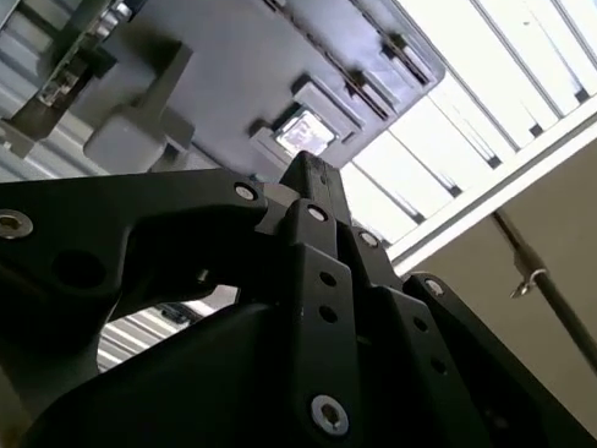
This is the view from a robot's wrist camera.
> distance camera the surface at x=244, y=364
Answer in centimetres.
7.4
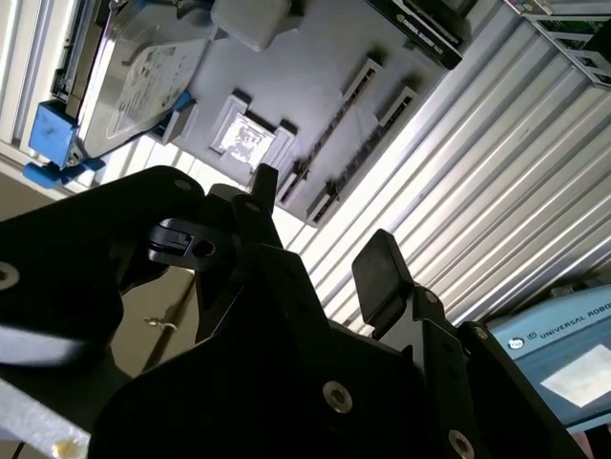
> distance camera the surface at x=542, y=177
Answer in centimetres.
34.4
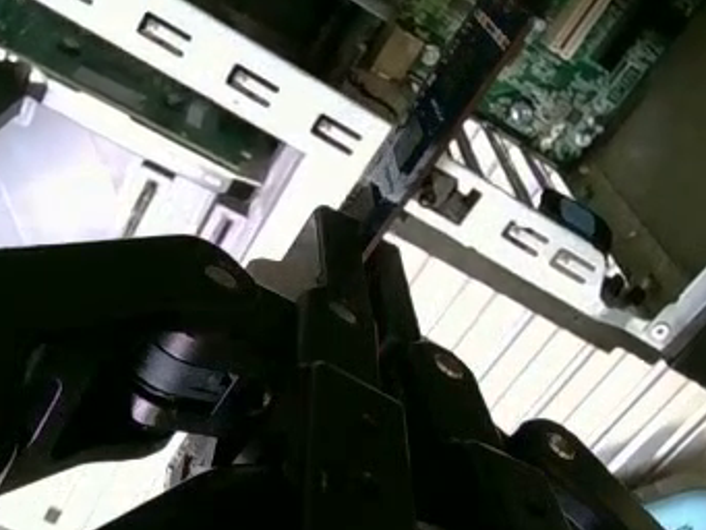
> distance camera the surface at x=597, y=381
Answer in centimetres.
43.1
